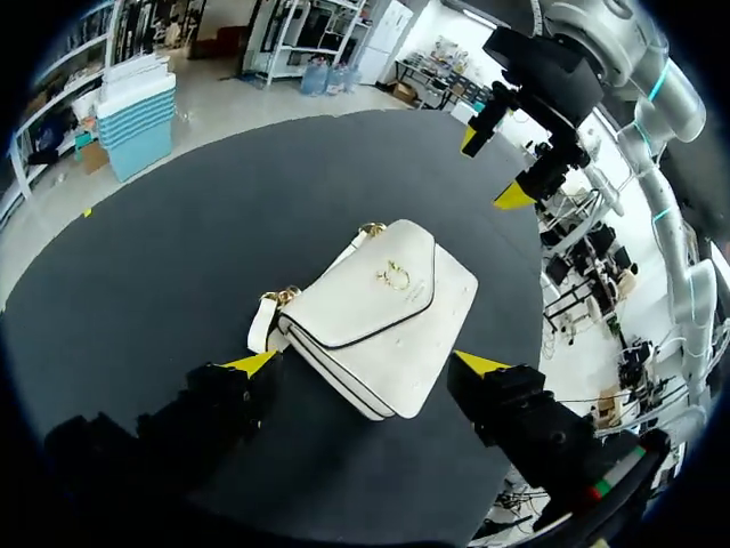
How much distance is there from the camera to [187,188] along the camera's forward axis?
0.824ft

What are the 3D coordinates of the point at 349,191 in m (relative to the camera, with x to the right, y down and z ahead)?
(-0.024, -0.128, 0.370)

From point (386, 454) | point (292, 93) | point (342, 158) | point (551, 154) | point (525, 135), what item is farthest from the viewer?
point (525, 135)

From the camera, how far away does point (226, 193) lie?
274 mm

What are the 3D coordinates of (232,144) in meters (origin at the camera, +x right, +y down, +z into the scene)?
(-0.230, -0.220, 0.330)

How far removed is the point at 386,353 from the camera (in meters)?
0.19

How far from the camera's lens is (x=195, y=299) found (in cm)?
19.4

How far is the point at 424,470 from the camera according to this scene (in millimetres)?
188

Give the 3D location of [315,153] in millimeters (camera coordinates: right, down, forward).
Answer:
(-90, -214, 395)

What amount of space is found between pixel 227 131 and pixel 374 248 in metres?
2.12

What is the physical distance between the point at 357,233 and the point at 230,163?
22.9cm

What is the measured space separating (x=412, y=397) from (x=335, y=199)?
0.28m

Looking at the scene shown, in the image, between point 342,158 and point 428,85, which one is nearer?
point 342,158

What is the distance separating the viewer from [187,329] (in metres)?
0.18

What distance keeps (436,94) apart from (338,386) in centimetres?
540.6

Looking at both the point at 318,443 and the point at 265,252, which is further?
the point at 265,252

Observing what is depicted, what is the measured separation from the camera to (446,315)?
0.24m

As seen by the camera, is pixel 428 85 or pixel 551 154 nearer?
pixel 551 154

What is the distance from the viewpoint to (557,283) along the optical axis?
158.1cm

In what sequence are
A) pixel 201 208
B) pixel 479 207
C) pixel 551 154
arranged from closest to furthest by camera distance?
pixel 551 154 < pixel 201 208 < pixel 479 207

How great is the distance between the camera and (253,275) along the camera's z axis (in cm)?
23.5

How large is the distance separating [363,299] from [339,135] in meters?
0.42

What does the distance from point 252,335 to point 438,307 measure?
178mm
